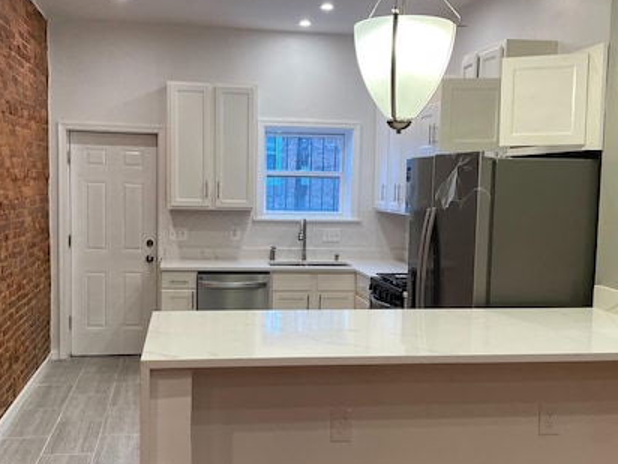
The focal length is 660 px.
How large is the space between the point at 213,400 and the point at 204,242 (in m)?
3.62

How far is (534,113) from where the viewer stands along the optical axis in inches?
121

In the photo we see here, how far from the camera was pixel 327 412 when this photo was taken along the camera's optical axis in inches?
90.5

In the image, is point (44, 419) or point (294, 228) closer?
point (44, 419)

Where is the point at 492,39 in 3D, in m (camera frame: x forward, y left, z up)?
(4.46, -1.20, 1.25)

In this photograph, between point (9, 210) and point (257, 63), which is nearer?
point (9, 210)

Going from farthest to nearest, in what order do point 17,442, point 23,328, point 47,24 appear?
1. point 47,24
2. point 23,328
3. point 17,442

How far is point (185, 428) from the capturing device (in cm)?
197

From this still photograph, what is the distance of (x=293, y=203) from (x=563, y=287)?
3360 mm

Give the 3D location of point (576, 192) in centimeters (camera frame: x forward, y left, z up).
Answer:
(294, -116, 17)

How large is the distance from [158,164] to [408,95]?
3873mm

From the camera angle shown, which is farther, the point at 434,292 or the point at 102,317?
the point at 102,317

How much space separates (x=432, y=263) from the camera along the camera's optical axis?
10.6ft

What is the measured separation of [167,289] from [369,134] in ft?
7.43

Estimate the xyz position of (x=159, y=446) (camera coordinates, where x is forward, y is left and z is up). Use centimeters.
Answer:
(196, 45, -65)

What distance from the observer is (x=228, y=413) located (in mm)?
2226

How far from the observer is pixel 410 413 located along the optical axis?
2.35 m

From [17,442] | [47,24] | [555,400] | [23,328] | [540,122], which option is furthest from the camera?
[47,24]

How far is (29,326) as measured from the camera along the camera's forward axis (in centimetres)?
473

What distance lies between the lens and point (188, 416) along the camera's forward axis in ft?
6.48

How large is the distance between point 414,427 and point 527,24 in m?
2.69

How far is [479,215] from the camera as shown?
2.89 metres

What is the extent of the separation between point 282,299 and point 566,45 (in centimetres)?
280
